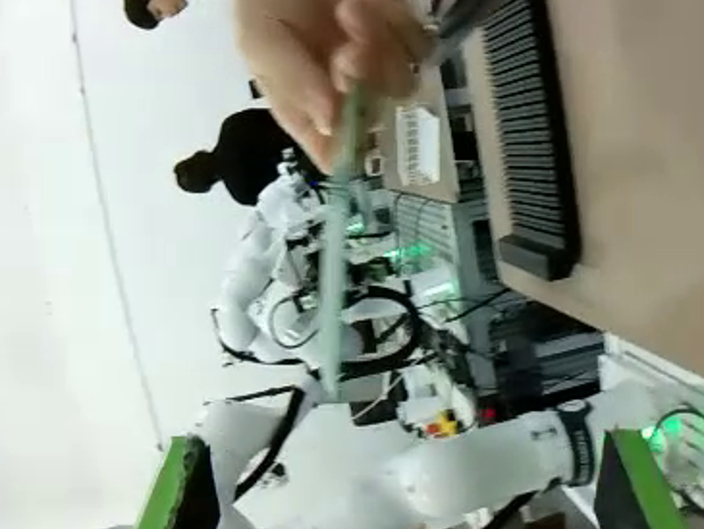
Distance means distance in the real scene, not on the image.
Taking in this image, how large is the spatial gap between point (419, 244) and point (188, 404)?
3.458m

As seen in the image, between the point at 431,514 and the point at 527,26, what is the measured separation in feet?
2.082

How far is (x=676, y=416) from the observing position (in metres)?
0.882

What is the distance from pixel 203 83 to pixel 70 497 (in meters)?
3.459

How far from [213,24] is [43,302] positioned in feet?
7.947

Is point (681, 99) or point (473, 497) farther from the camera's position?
point (473, 497)

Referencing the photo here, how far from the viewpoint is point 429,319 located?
2.168 meters

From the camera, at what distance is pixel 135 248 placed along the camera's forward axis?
500.2 cm

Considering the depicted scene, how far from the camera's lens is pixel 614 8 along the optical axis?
0.593m

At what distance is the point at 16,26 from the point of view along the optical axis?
14.561ft

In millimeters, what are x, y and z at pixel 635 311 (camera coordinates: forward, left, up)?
(680, -295, -50)

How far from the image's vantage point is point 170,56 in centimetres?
480.4

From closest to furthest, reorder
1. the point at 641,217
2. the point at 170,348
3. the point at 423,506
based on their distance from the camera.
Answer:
1. the point at 641,217
2. the point at 423,506
3. the point at 170,348

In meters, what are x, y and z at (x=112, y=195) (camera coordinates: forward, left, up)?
(4.874, 1.762, 0.496)

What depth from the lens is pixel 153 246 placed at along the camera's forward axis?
16.507ft

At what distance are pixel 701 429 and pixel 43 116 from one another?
4.838 m

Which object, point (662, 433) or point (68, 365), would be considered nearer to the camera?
point (662, 433)

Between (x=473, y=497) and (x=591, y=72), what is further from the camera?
(x=473, y=497)

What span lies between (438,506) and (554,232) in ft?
1.281

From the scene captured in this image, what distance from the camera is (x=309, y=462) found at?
473.8 centimetres

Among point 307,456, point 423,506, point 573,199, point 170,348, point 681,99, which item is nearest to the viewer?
point 681,99

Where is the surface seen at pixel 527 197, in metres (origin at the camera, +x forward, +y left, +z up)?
(0.869, -0.226, 0.085)

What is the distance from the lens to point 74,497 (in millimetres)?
5160
